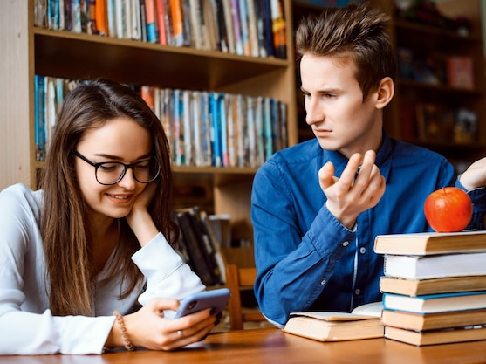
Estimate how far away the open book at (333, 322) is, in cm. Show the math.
Opposite edges: (282, 330), (380, 319)
True size ~ 17.5 cm
Apparent size = sqrt((380 - 282)**2 + (330 - 319)**2) = 99 px
Focal length ~ 640 px
Depth = focal length * true size / apparent size = 640 * 17.5 / 99 = 113.1 cm
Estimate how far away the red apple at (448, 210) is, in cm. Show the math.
Opposite edges: (423, 210), (472, 210)
True size ~ 8.7 cm
Apparent size = 472 - 423 = 49 px
Depth = focal length * true size / apparent size = 640 * 8.7 / 49 = 113.6 cm
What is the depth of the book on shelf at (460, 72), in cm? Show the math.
Opposite edges: (460, 56), (460, 88)
True size ~ 23.1 cm
Apparent size = 88 - 56 = 32 px
Depth = focal length * true size / apparent size = 640 * 23.1 / 32 = 462.0 cm
